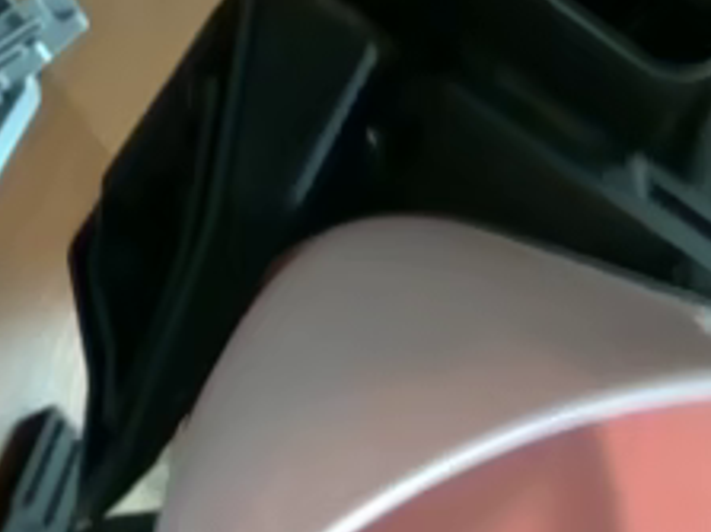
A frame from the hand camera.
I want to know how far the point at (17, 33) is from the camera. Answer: 75.6 centimetres
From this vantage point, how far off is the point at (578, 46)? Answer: 16.8 centimetres
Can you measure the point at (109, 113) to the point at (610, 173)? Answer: 83.7 centimetres
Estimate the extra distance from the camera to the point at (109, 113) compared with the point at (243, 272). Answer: 82.0 centimetres
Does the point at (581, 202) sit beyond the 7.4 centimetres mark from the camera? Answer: yes
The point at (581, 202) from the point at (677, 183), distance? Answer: 2.6 centimetres
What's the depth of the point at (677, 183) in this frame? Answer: 18.7 centimetres
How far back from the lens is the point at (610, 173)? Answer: 17.4 centimetres
